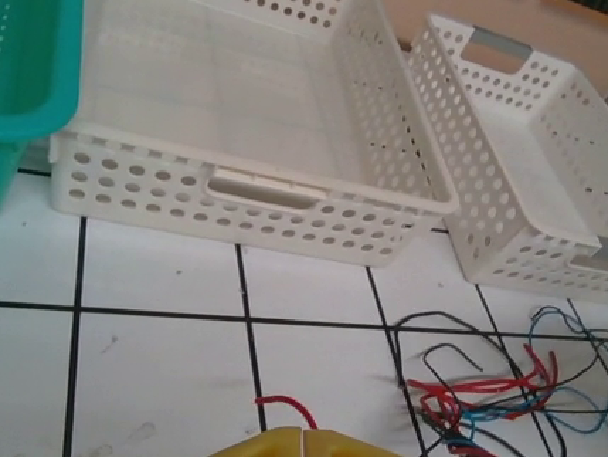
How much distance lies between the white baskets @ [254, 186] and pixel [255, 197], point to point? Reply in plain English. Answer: The Euclidean distance from the white baskets @ [254, 186] to pixel [255, 197] measures 2.5 cm.
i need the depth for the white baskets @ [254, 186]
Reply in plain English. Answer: From the lens, the white baskets @ [254, 186] are about 31.9 cm away.
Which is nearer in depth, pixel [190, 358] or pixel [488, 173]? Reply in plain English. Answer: Of pixel [190, 358] and pixel [488, 173], the one in front from the camera's view is pixel [190, 358].
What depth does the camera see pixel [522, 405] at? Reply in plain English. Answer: From the viewpoint of this photo, pixel [522, 405] is 38.2 cm away.
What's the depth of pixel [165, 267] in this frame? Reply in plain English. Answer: The depth of pixel [165, 267] is 34.4 cm.
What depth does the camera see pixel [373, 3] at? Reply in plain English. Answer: The camera's distance to pixel [373, 3] comes out to 54.3 cm.
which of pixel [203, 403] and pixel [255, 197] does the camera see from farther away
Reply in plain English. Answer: Checking pixel [203, 403] against pixel [255, 197], the farther from the camera turns out to be pixel [255, 197].
